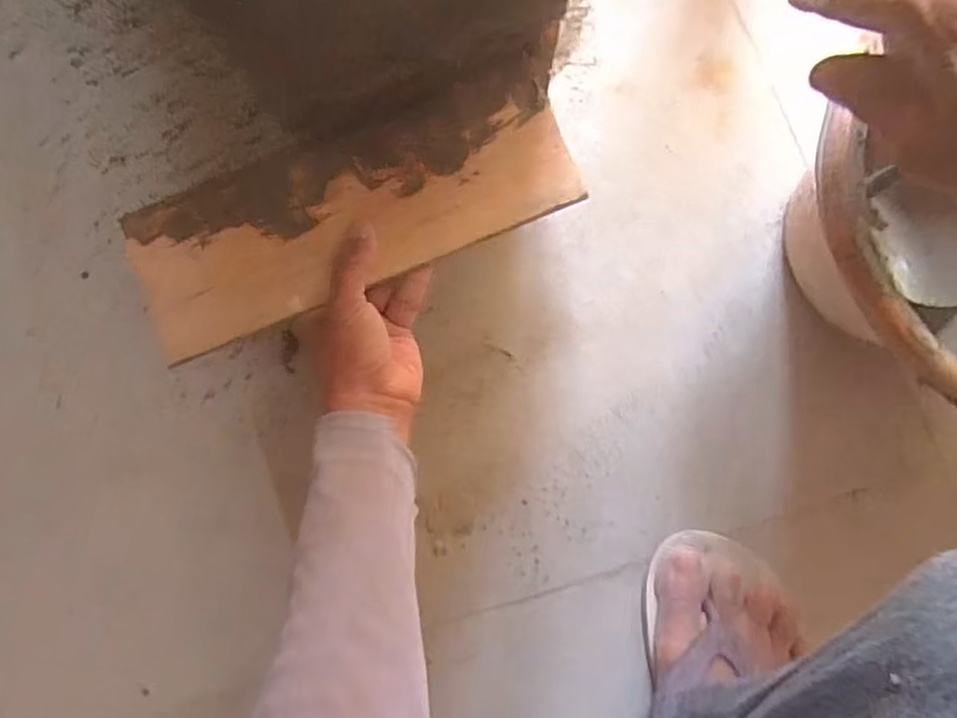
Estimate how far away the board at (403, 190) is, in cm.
41.2
